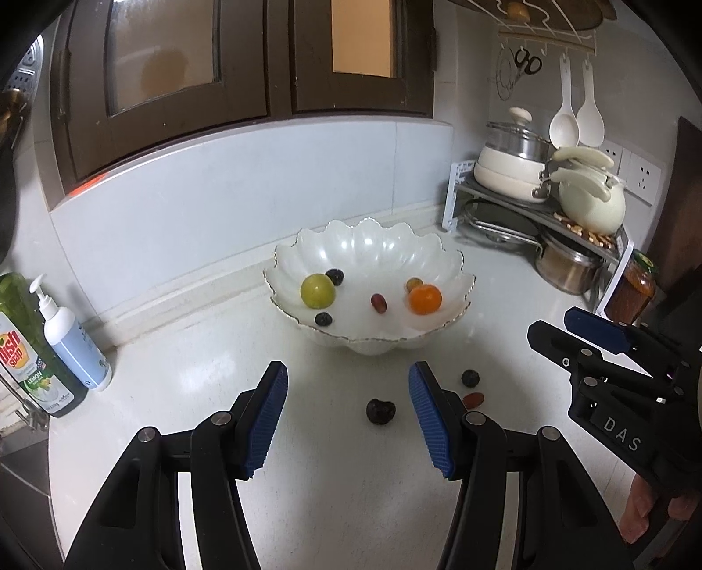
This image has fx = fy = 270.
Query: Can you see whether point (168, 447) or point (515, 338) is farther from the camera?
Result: point (515, 338)
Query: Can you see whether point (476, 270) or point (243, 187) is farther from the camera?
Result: point (476, 270)
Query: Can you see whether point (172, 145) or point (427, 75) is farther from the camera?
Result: point (427, 75)
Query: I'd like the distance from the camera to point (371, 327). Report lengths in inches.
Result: 13.9 in
